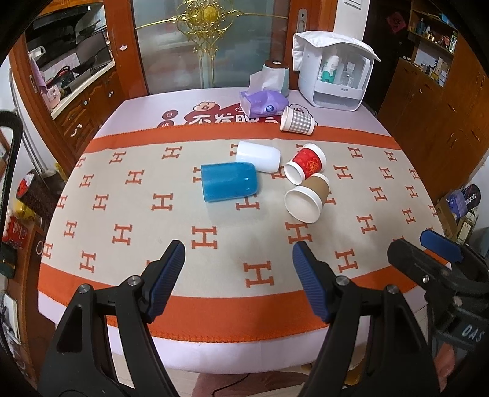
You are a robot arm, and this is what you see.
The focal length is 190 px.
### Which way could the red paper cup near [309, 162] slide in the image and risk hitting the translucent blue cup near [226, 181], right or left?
Left.

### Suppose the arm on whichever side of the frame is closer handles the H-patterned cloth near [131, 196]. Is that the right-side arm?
No.

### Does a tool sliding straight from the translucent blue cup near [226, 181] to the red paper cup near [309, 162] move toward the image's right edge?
Yes.

